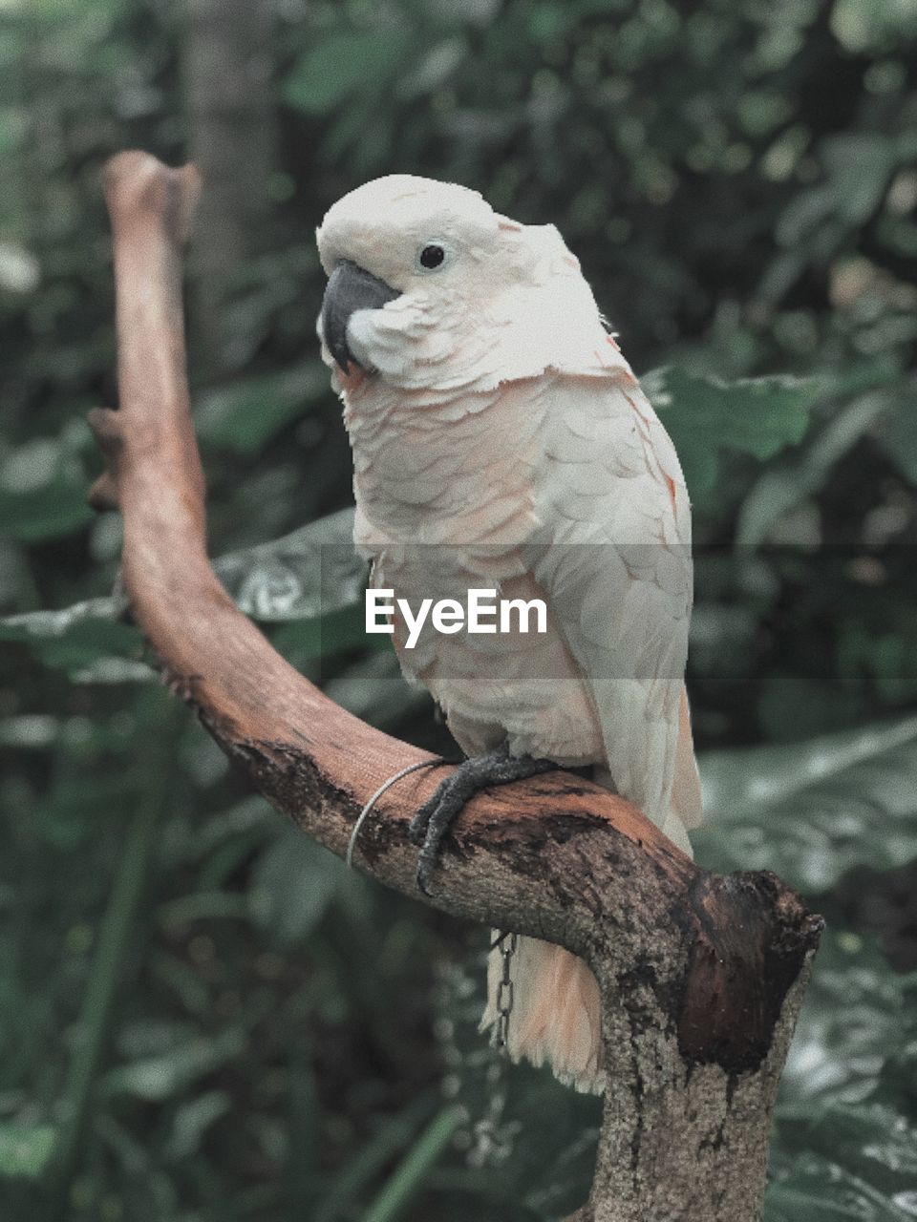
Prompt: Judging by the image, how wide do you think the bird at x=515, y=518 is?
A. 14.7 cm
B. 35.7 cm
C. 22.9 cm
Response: A

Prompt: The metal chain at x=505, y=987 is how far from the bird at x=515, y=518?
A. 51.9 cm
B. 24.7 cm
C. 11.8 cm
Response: B

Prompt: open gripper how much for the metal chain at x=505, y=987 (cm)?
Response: 0.8 cm

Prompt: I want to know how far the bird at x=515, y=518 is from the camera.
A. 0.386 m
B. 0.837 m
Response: B

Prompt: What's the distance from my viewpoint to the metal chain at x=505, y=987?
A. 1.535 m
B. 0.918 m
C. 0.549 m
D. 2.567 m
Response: B

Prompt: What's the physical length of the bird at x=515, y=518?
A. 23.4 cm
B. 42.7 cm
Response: B

